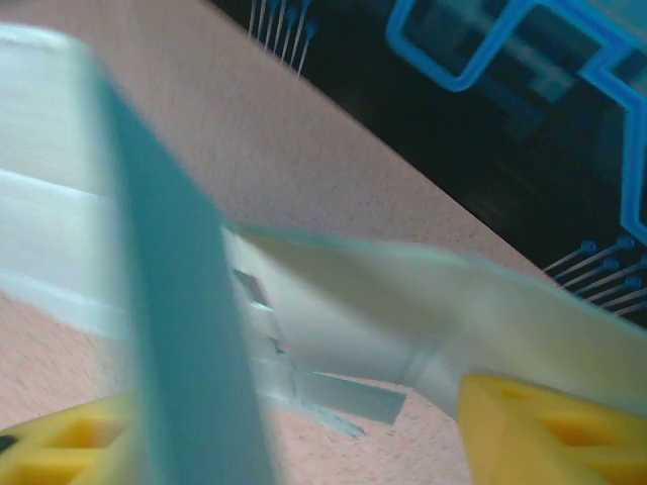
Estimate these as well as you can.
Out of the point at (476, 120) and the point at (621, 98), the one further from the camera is the point at (476, 120).
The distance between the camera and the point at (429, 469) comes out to 44 cm.
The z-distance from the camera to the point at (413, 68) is 52 cm.
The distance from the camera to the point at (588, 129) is 44 cm.
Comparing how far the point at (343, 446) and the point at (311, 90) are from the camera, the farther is the point at (311, 90).
